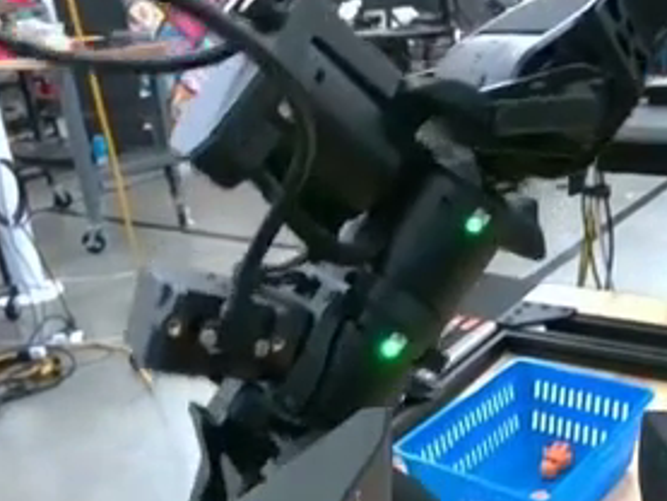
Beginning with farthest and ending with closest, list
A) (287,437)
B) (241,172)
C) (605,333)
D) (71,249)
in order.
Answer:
1. (71,249)
2. (605,333)
3. (287,437)
4. (241,172)

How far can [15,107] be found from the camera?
5.089 m

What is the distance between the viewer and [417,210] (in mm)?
302

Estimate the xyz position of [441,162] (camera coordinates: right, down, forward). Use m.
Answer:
(0.043, -0.034, 0.304)

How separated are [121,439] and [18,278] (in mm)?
1425

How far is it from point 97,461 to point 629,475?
6.709 feet

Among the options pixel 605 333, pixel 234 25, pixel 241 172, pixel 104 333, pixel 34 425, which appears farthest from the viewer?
pixel 104 333

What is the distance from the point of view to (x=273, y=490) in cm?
8.0

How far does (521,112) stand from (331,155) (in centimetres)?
7.5

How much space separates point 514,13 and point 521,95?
0.241 feet

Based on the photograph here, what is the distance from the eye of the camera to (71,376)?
288.5 centimetres

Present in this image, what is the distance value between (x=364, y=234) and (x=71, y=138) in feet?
13.787

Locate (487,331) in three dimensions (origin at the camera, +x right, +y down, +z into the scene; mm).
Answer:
(145, 75, 716)

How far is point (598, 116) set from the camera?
1.007 ft

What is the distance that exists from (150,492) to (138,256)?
2.176 m

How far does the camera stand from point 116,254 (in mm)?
4203

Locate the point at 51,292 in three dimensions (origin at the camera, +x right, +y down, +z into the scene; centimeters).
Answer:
(-120.0, 19.0, 356.9)

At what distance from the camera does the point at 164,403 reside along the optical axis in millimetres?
2576

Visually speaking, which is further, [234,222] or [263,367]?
[234,222]

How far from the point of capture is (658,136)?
37.01 inches

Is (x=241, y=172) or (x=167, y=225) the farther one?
(x=167, y=225)

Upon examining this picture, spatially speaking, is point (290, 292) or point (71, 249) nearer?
point (290, 292)

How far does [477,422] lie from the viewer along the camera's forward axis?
21.14 inches
